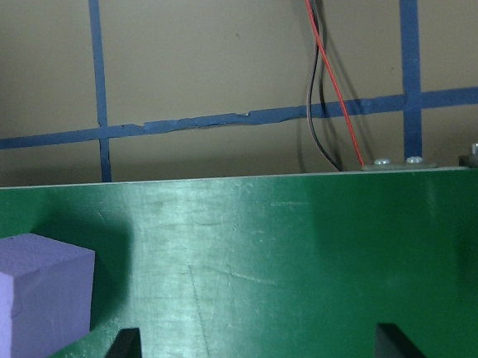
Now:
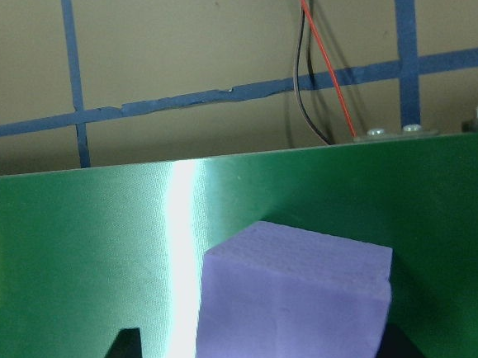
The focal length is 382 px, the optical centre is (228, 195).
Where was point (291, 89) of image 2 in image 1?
[304, 116]
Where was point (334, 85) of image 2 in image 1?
[344, 114]
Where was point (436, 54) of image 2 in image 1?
[438, 91]
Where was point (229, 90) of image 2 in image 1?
[246, 114]
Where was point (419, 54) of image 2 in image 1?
[422, 90]
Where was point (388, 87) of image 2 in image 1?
[393, 118]
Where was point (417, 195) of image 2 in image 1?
[417, 221]
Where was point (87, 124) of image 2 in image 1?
[111, 140]
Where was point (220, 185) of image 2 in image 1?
[238, 204]
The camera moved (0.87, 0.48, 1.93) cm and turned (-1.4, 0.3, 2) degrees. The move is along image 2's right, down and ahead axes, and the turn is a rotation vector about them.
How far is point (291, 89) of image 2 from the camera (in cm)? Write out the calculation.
Same point in image 1: (304, 116)
Lens distortion: small
Corrected for the turn = (304, 116) rotated by (1.4, -0.3, -2) degrees = (299, 104)
Parallax in y = 104 - 89 = 15 px
Pixels from centre = 104 - 195 = -91 px
Depth = (focal length * move down - pixels from centre * move ahead) / parallax = (382 * 0.48 - (-91) * 1.93) / 15 = (183.36 - (-175.63)) / 15 = 358.99 / 15 = 23.9 cm
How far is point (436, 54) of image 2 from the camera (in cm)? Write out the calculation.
Same point in image 1: (438, 91)
Lens distortion: small
Corrected for the turn = (438, 91) rotated by (1.4, -0.3, -2) degrees = (433, 74)
Parallax in y = 74 - 54 = 20 px
Pixels from centre = 74 - 195 = -121 px
Depth = (focal length * move down - pixels from centre * move ahead) / parallax = (382 * 0.48 - (-121) * 1.93) / 20 = (183.36 - (-233.53)) / 20 = 416.89 / 20 = 20.8 cm
